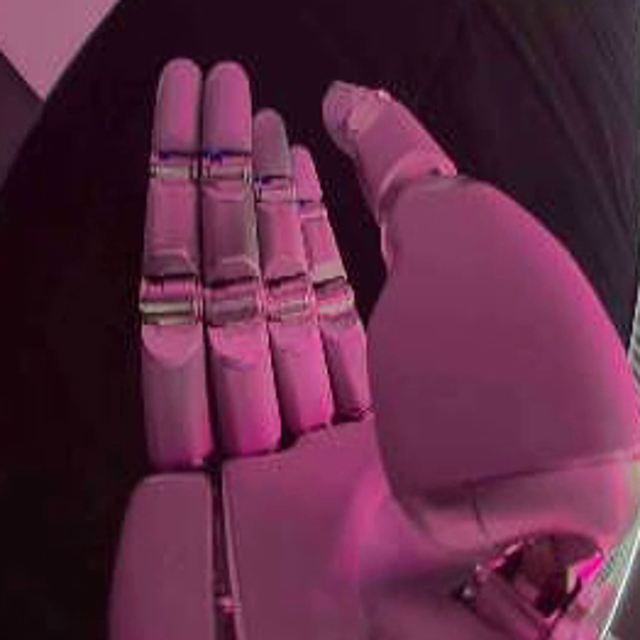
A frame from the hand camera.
The z-distance from the camera to the spot at pixel [555, 113] is 82.7 centimetres.
The picture puts the spot at pixel [567, 135] at a depth of 86.8 centimetres.
Looking through the camera, the spot at pixel [462, 123] is about 66.9 centimetres away.
Comparing the spot at pixel [548, 172] and the spot at pixel [602, 203], the more distant object is the spot at pixel [602, 203].
Between the spot at pixel [462, 123] and the spot at pixel [602, 203], the distance is 91.8 centimetres.
